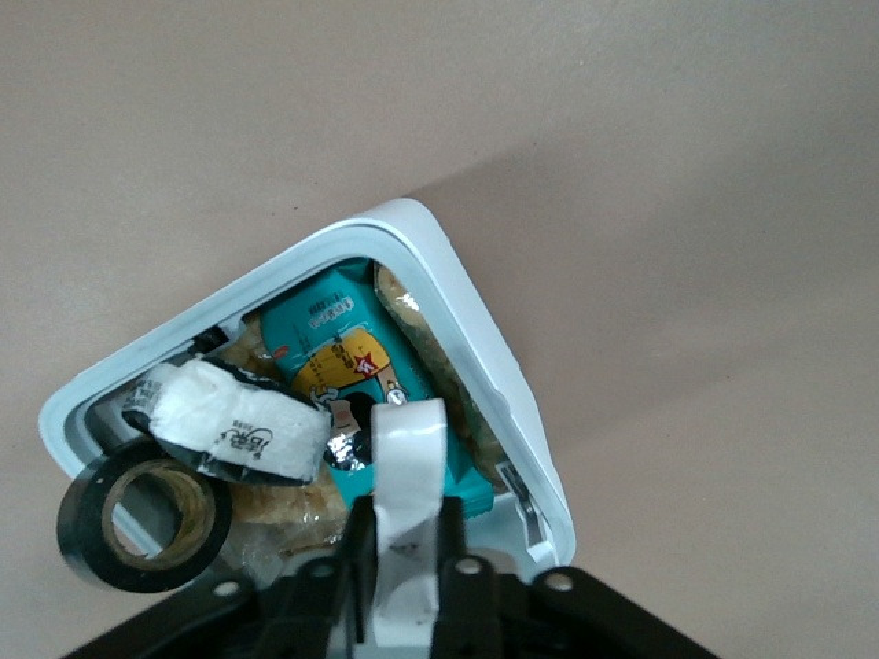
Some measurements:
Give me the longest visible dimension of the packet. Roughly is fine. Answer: 0.06 meters
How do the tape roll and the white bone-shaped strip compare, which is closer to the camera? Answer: the white bone-shaped strip
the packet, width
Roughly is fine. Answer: 0.03 meters
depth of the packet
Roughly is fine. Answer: 0.17 meters
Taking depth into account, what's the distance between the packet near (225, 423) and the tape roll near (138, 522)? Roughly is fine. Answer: 0.07 meters
